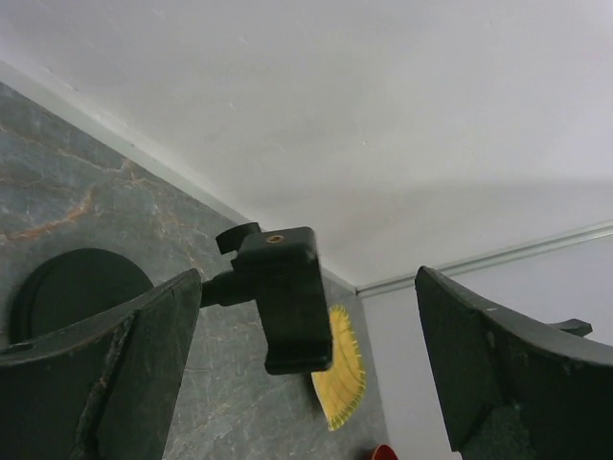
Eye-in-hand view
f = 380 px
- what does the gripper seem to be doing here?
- maybe reaching for or handling a black object
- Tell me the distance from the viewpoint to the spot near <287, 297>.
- 7.3 in
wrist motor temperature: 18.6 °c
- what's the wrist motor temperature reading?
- it's reading 18.6 °c.
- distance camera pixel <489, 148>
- 19.8 in
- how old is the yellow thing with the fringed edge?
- the photo doesn't show how old it is, so i can't tell.
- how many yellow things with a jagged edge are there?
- just one
